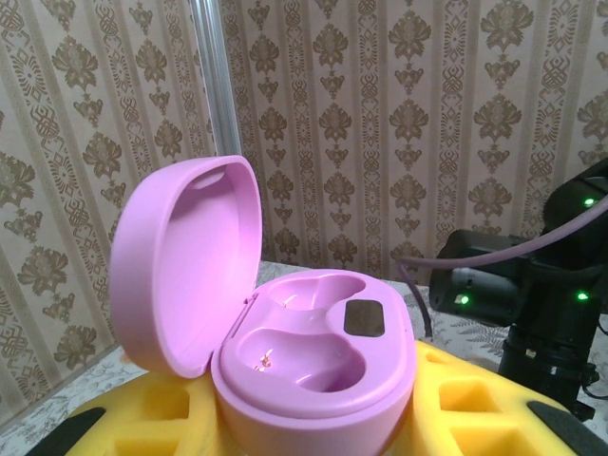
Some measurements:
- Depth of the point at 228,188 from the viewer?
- Around 3.9 inches.
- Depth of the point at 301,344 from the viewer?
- Around 3.0 inches.
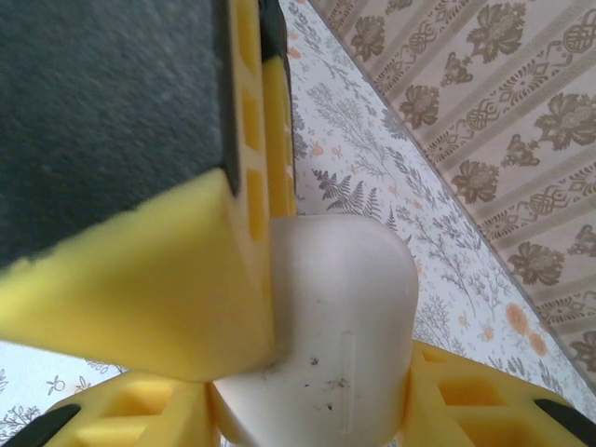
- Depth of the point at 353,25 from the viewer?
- Around 23.3 inches.
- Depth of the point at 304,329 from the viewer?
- Around 2.4 inches.
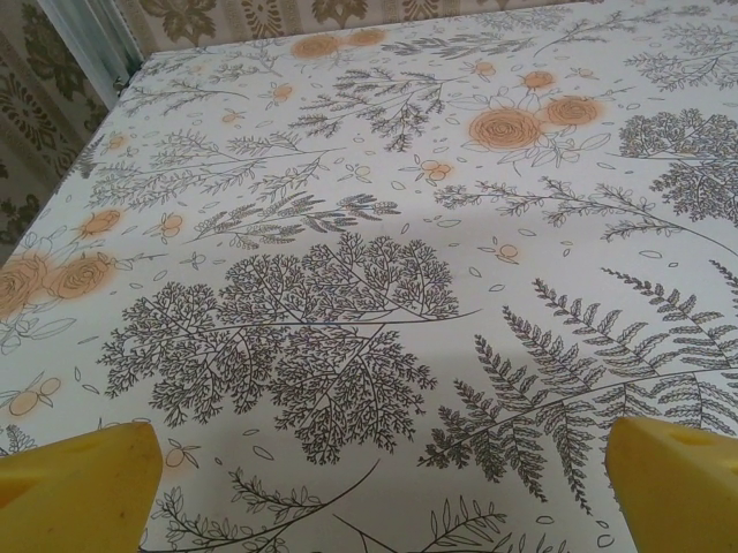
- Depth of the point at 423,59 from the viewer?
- Around 12.5 inches.
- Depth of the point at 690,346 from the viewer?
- Around 6.5 inches.
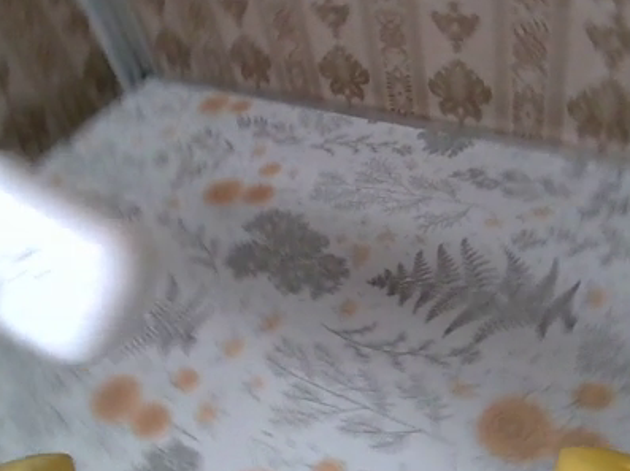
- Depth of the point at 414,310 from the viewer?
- Around 18.6 inches.
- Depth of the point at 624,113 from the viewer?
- Around 21.5 inches.
